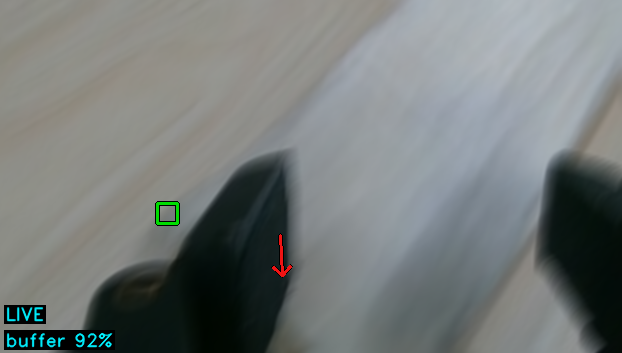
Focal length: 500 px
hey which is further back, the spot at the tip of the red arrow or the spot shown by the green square The spot shown by the green square
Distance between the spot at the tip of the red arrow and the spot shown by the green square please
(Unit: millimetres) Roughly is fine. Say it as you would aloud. Sixty-three millimetres
